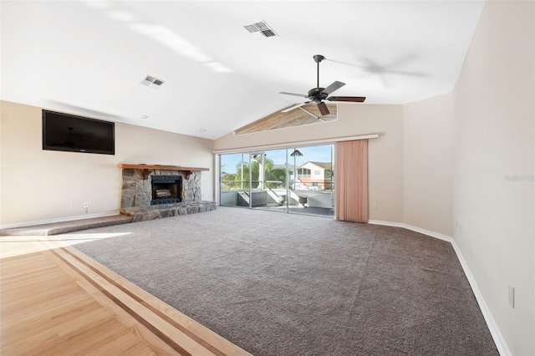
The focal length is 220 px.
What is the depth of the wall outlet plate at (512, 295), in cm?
140.6
